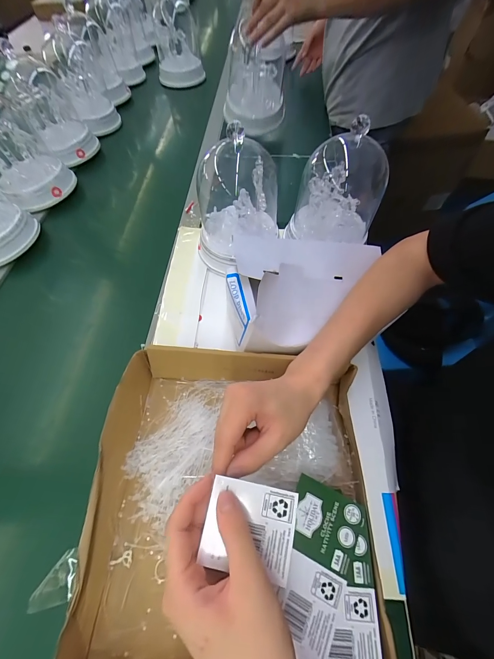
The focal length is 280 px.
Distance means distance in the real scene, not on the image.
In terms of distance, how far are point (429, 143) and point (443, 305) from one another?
2.314 feet

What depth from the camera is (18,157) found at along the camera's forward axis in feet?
1.892

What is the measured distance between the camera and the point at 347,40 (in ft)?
2.140

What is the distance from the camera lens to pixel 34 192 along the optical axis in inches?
22.25

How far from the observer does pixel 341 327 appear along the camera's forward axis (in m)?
0.321

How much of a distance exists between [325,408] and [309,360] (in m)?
0.076

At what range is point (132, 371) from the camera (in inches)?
14.11

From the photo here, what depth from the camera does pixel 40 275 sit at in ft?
2.083

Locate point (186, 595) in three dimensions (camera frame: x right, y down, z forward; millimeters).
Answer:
(-39, 171, 179)

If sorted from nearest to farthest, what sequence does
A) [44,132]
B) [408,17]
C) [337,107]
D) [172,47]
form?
[408,17]
[44,132]
[337,107]
[172,47]

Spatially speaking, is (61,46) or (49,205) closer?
(49,205)

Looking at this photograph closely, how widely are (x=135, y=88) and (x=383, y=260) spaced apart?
0.981 metres

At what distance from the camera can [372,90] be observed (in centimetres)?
68.1

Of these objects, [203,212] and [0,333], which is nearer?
[203,212]

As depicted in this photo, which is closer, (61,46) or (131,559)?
(131,559)

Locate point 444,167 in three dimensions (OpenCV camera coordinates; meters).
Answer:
(0.777, -0.635, 1.095)

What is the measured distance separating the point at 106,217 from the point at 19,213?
42.3cm

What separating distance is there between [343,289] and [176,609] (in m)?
0.375

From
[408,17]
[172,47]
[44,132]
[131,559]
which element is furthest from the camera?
[172,47]

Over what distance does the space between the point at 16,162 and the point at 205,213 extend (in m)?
0.449

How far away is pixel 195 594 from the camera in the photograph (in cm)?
18.1

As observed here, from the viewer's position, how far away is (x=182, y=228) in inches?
21.77

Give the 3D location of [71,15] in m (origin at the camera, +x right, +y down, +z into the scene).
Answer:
(-0.429, -0.768, 0.681)
